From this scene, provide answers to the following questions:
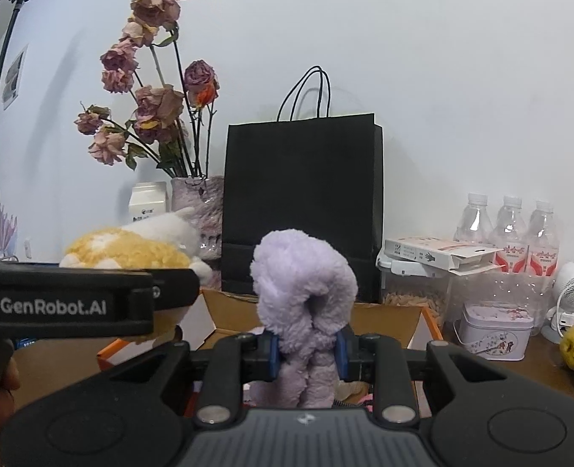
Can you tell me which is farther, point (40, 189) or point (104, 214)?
point (40, 189)

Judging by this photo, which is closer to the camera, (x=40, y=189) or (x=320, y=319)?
(x=320, y=319)

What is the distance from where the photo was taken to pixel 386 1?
452mm

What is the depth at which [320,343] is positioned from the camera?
11.1cm

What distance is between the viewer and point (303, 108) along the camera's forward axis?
552mm

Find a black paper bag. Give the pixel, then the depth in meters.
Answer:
(303,205), 0.461 meters

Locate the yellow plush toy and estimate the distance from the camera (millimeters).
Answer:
[125,251], 149 millimeters

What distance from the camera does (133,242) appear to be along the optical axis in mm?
157

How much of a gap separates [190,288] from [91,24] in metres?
1.257

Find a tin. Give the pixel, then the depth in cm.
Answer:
[495,332], 33.9 cm

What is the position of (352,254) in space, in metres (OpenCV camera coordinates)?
(0.092, 0.029, 0.434)

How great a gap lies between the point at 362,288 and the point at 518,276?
25.6 cm

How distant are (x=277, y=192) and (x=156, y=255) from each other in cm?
33.6

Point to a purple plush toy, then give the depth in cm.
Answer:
(303,294), 10.5 cm

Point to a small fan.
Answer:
(572,294)

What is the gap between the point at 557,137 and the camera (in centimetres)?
36.9

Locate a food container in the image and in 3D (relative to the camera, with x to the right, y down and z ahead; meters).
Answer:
(414, 289), at (0.180, 0.079, 0.414)

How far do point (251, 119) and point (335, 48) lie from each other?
216mm

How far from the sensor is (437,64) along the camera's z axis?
44.1cm

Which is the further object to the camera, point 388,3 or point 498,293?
point 388,3

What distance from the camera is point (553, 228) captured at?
37.2 centimetres

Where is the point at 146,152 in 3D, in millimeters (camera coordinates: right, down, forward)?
(-263, -151, 533)

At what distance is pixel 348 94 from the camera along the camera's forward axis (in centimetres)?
51.6
